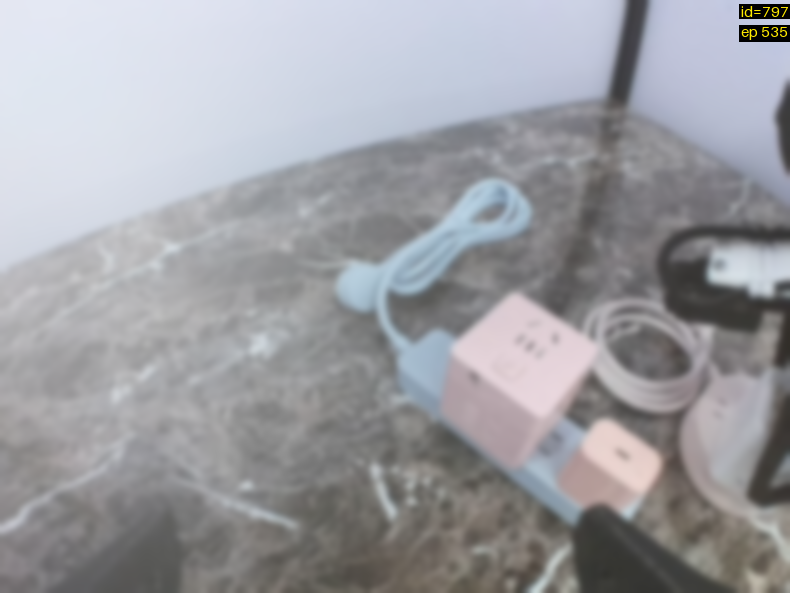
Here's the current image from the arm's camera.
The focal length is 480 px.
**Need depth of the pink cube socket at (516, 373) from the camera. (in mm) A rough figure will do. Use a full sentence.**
From the viewpoint of this photo, the pink cube socket at (516, 373) is 215 millimetres away.

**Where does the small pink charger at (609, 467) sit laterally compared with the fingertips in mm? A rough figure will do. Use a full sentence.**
The lateral shift required before the jaws line up with the small pink charger at (609, 467) is 108 millimetres to the right.

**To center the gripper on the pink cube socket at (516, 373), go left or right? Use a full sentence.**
To bring the tool in line with the pink cube socket at (516, 373), nudge it right.

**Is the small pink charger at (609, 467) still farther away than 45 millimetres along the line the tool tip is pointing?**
yes

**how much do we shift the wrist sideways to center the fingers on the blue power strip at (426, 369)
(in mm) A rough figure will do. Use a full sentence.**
The lateral shift required before the jaws line up with the blue power strip at (426, 369) is 30 millimetres to the right.

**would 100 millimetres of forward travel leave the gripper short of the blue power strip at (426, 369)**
yes

